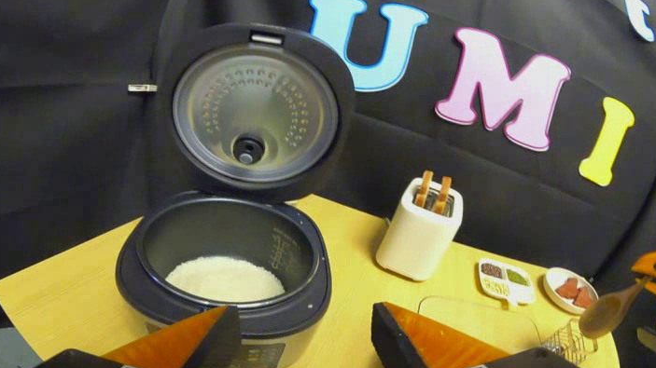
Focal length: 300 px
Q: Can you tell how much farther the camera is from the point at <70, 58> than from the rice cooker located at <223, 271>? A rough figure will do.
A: 102 millimeters
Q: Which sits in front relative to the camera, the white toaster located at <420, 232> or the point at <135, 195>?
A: the white toaster located at <420, 232>
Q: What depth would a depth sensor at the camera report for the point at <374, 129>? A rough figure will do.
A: 768 millimeters
